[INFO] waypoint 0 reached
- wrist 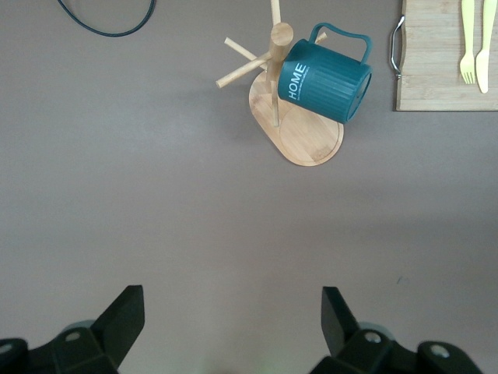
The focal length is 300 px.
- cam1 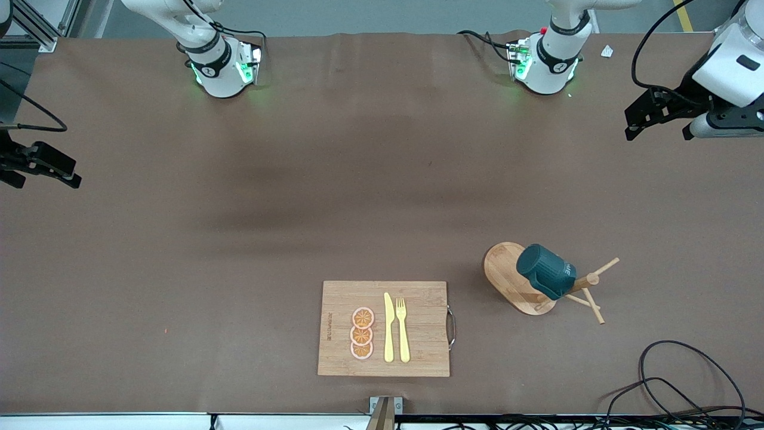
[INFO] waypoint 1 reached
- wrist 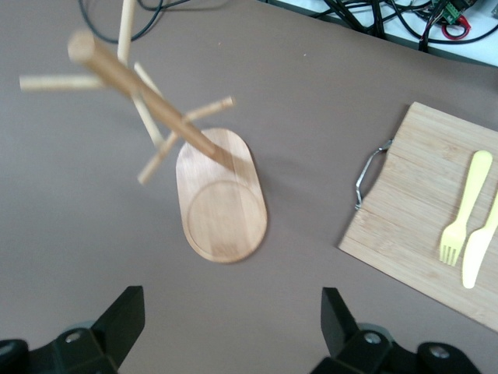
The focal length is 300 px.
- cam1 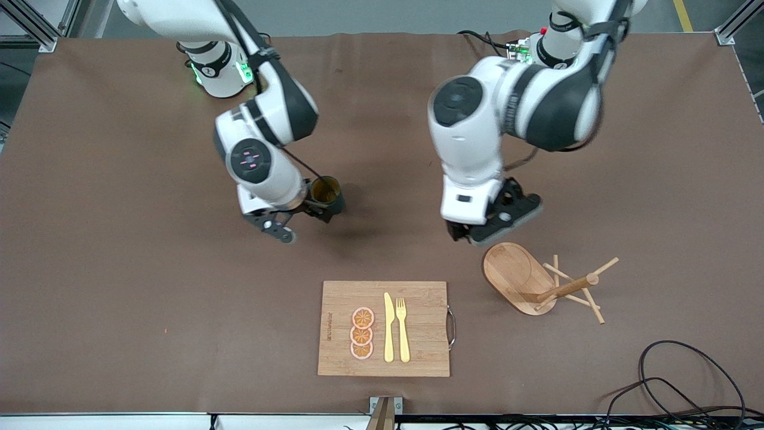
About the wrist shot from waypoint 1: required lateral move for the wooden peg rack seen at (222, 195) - Left.
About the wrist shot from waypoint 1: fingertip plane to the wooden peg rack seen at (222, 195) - 32.1 centimetres.
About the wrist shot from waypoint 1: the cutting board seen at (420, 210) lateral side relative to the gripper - Right.
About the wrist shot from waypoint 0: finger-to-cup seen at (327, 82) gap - 29.2 centimetres.
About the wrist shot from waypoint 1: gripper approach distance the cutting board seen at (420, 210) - 24.8 centimetres.
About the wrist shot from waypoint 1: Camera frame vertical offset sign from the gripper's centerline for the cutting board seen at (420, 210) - Up.
